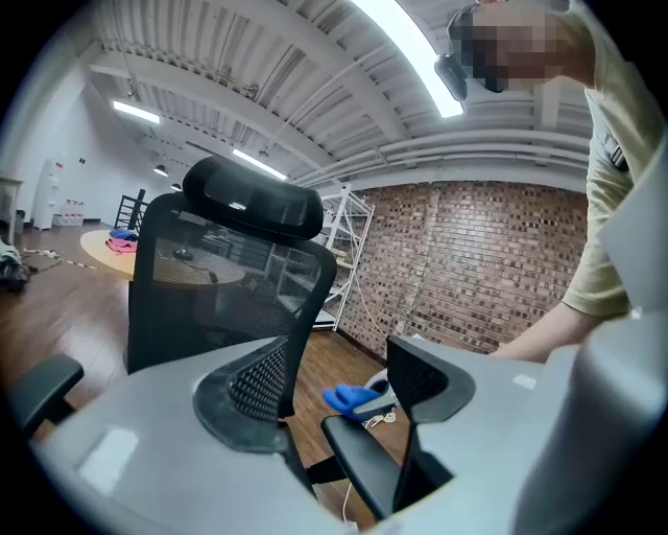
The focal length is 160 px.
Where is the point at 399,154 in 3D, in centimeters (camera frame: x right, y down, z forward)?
(81.8, -140.0, 170.2)

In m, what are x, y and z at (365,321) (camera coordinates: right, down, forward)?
(0.391, 0.748, 1.937)

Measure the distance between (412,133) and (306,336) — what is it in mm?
2568

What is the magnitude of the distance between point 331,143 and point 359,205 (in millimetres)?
1404

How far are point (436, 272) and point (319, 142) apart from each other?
110.14 inches

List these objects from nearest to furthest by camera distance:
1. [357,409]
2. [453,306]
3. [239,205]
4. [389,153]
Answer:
[357,409] → [239,205] → [453,306] → [389,153]

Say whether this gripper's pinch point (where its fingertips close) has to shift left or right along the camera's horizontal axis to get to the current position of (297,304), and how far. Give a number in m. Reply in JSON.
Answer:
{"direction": "left", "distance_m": 0.101}

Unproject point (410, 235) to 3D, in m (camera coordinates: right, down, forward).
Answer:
(0.910, -0.335, 1.785)

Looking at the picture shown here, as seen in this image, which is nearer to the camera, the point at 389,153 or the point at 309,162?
the point at 389,153

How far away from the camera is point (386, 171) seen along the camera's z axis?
2.25 metres

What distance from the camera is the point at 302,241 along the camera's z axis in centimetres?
40.5

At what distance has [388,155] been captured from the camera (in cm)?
183.0

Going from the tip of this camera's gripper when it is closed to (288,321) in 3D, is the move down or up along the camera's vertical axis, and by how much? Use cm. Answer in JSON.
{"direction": "down", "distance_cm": 8.8}

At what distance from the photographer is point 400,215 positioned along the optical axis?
1.94 meters

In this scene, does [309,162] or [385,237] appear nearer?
[385,237]

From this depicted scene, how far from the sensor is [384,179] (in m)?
2.25

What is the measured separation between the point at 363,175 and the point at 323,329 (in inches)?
104.86

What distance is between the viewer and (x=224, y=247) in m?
0.32

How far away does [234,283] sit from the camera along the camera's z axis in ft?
1.04

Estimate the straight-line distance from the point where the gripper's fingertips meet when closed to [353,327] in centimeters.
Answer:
211.7

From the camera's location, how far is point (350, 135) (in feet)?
6.76

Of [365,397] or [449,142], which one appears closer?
[365,397]

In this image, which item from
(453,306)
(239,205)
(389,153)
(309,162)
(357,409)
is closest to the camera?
(357,409)

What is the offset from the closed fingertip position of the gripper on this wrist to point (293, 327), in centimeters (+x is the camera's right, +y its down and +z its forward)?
(-11.0, 10.5, 25.5)

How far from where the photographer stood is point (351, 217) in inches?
101.14

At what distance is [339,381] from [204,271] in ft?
4.51

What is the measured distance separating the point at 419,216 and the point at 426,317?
116.8cm
